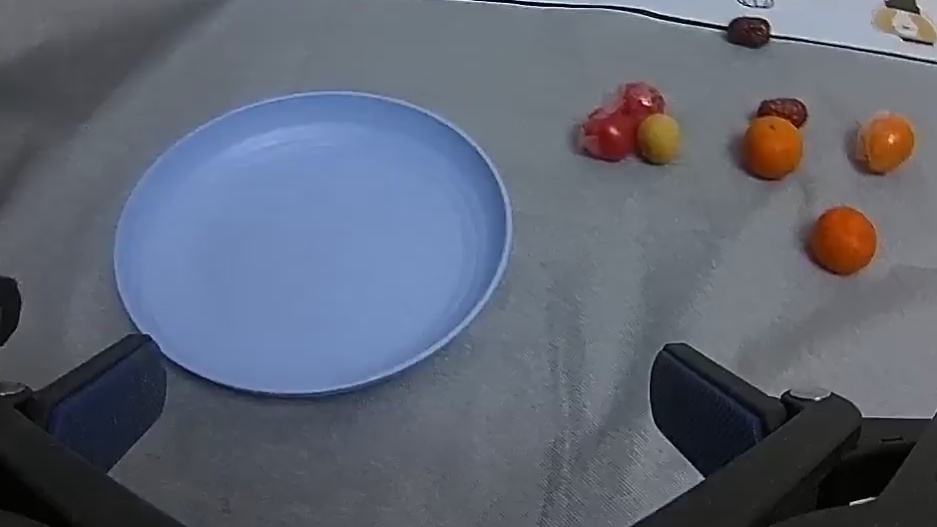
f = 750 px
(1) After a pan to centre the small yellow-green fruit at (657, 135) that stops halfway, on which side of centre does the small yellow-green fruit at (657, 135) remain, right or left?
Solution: right
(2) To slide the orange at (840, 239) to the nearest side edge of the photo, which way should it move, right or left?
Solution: right
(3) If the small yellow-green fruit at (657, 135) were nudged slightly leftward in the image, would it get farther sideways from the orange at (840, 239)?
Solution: yes
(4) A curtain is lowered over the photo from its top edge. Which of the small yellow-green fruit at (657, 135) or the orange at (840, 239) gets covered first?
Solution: the small yellow-green fruit
